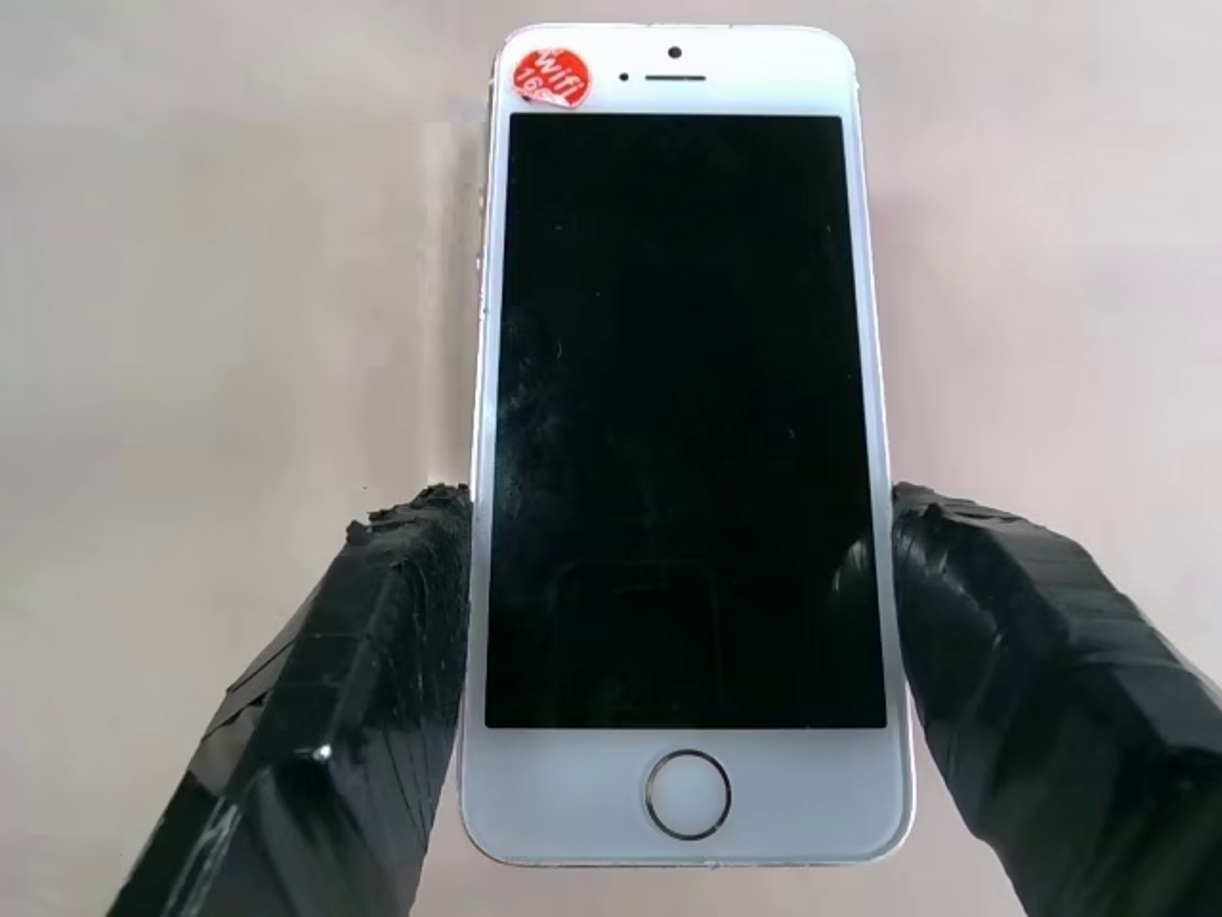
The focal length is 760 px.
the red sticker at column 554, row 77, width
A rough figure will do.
1 centimeter.
